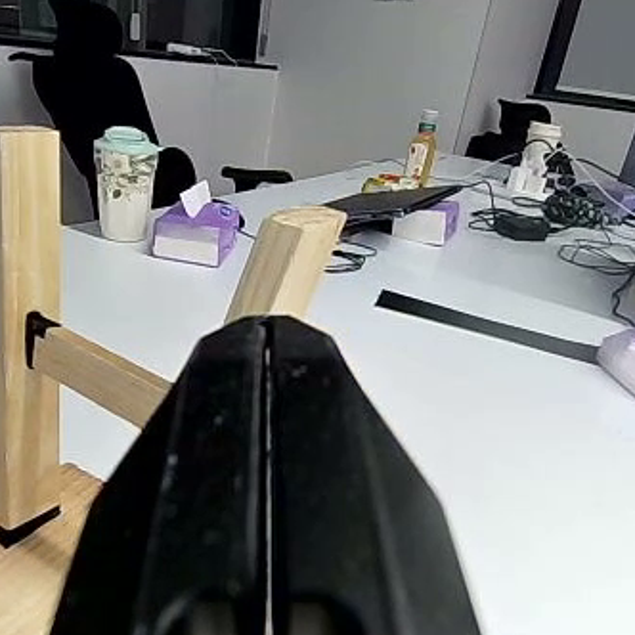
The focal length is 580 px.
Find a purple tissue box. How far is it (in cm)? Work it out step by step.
Position in the image: (205, 238)
Edge pixels: (156, 226), (235, 237)
Size in the image = √((235 − 156)² + (237 − 226)²) = 80 px
True size ≈ 10.4 cm
Distance from the camera = focal length × true size / size in the image = 580 × 10.4 / 80 = 75.4 cm
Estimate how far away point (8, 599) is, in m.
0.280
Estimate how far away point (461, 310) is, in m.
0.722
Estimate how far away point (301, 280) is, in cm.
20.9
